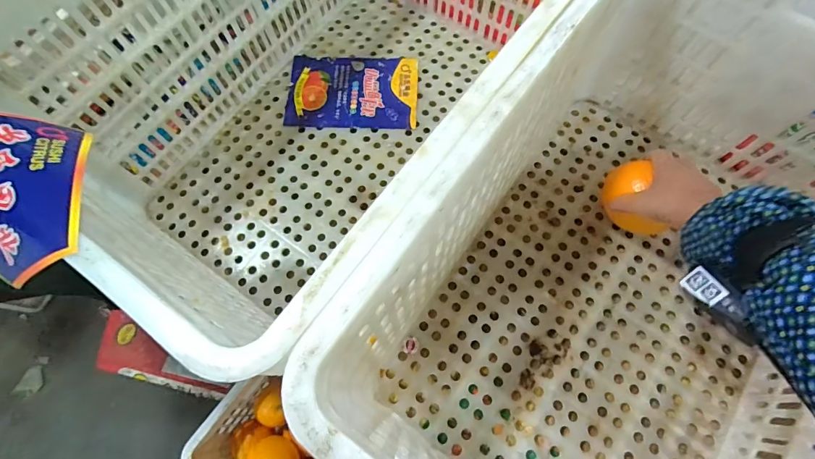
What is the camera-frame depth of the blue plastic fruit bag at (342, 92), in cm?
66.2
